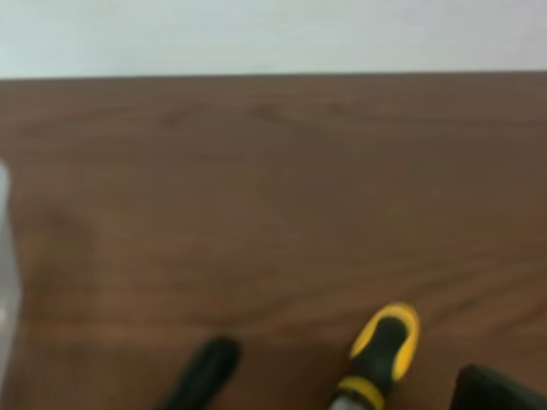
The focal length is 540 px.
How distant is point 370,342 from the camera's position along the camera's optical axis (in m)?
0.309

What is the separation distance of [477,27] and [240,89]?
255 millimetres

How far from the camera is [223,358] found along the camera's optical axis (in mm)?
307

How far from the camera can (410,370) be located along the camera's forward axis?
0.331 metres

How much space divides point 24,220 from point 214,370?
0.639ft

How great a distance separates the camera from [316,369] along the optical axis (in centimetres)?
32.4

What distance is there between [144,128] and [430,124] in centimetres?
27.2

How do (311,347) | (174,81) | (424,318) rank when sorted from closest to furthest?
(311,347), (424,318), (174,81)

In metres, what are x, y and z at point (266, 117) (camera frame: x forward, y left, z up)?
(0.531, 0.008, 0.084)

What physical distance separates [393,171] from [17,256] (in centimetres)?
31.2

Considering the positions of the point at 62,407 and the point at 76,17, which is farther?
the point at 76,17

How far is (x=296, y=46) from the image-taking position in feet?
1.877

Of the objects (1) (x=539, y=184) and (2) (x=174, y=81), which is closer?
(1) (x=539, y=184)

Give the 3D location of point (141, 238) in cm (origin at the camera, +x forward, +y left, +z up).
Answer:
(38.8, 9.7, -2.4)

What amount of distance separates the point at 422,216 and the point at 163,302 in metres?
0.214

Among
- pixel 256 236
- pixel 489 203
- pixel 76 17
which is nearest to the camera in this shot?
pixel 256 236

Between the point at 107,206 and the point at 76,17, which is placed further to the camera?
the point at 76,17

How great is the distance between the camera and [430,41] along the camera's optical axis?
0.602 metres

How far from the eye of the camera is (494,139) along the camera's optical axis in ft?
1.763

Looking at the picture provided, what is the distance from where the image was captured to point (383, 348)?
1.003 ft

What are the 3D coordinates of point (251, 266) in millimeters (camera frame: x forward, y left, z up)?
(379, 16, -43)

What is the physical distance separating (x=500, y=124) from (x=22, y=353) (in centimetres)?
47.5

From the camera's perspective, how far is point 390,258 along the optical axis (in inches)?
15.78
